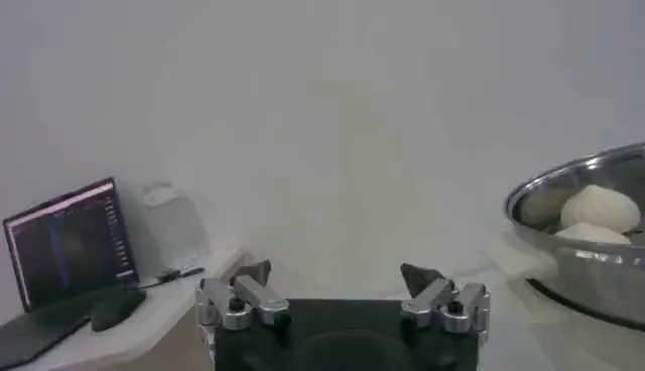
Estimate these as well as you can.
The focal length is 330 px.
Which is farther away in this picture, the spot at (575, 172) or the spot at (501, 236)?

The spot at (575, 172).

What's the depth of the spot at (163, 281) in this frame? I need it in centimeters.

Roughly 70.9 cm.

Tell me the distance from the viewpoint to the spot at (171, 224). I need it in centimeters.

Roughly 81.5 cm.

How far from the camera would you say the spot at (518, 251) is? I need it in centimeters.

Roughly 33.7 cm.

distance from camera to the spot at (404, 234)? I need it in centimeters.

Roughly 71.9 cm.

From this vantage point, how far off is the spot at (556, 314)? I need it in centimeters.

Roughly 31.9 cm.

